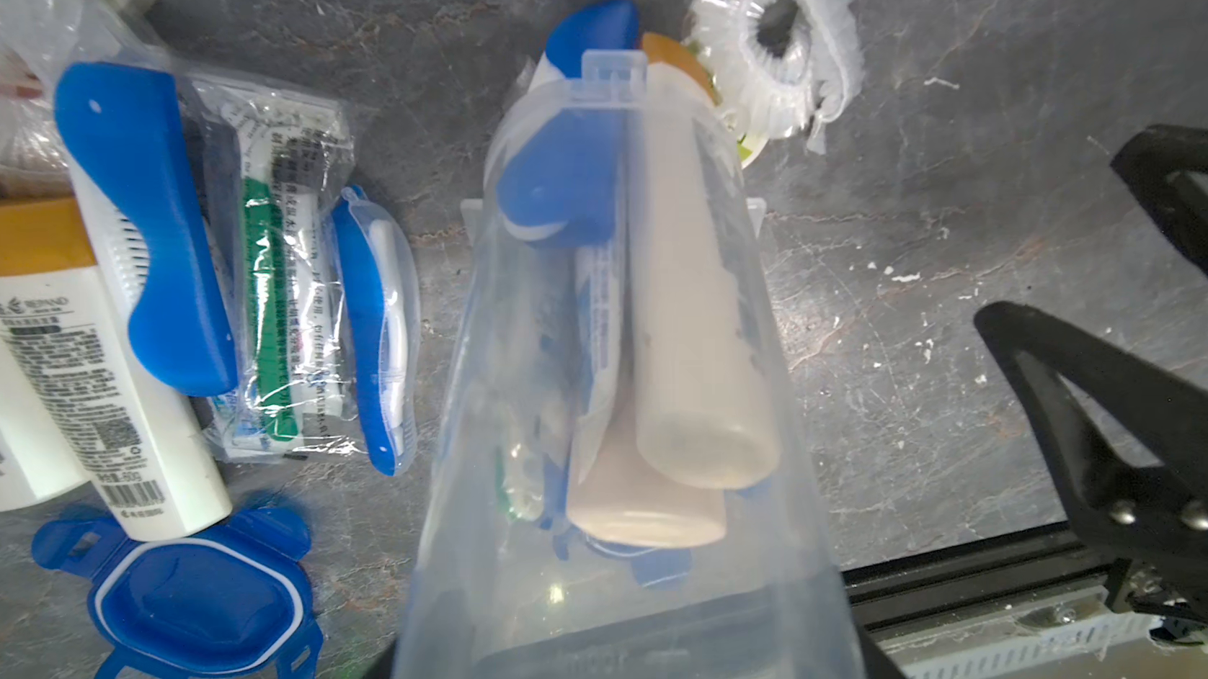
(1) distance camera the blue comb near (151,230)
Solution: about 14.3 cm
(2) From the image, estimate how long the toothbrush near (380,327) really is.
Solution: about 10.4 cm
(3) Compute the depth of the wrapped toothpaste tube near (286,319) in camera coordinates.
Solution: about 16.3 cm
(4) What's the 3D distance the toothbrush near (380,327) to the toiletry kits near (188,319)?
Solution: about 5.6 cm
